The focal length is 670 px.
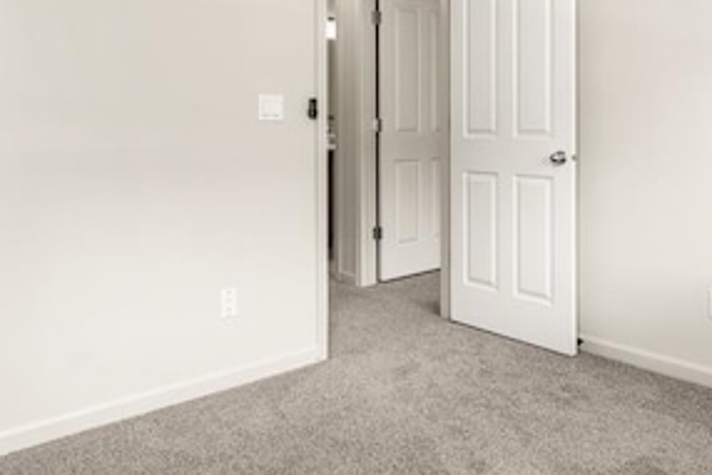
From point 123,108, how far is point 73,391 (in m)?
1.01

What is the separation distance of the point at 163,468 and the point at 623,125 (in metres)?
2.17

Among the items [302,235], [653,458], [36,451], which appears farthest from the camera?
[302,235]

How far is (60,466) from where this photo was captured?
241 centimetres

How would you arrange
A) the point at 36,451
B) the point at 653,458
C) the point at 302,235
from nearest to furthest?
the point at 653,458 → the point at 36,451 → the point at 302,235

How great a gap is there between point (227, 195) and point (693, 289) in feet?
6.42

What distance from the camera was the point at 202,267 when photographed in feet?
9.40

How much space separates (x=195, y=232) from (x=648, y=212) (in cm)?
188

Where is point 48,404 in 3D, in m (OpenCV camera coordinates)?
(-1.00, 0.54, 2.61)

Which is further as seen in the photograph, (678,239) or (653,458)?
(678,239)

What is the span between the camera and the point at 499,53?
3203 millimetres

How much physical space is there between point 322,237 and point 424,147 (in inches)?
72.2

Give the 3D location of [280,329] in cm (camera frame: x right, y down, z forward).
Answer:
(-29, 37, 309)

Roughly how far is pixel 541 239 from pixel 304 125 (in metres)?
1.23

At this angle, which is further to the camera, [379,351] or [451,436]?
[379,351]

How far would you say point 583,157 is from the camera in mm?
2999

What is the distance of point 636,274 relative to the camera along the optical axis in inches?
112

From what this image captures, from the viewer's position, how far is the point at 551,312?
10.3 feet

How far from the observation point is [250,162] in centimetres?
291

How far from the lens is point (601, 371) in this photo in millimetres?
2868

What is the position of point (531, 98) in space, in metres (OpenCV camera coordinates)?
(0.85, -0.67, 3.08)

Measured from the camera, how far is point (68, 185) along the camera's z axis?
2545mm

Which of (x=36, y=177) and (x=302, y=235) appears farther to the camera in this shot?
(x=302, y=235)
